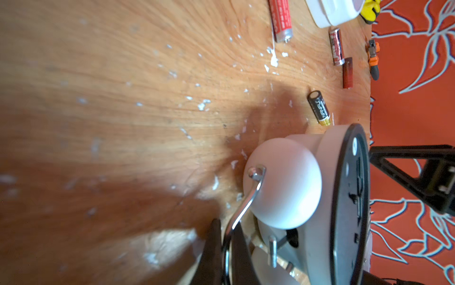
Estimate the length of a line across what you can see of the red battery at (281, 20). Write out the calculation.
Real span ~ 1.4 cm
Edge pixels: (272, 22), (290, 19)
Apparent span = sqrt((290 - 272)**2 + (22 - 19)**2) = 18 px
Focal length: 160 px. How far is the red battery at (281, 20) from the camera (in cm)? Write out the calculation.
Depth = focal length * real span / apparent span = 160 * 1.4 / 18 = 12.4 cm
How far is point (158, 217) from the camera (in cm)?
7.5
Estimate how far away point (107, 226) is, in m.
0.06
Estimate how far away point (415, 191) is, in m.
0.20
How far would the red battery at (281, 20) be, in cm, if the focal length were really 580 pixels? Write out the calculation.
Depth = focal length * real span / apparent span = 580 * 1.4 / 18 = 45.1 cm
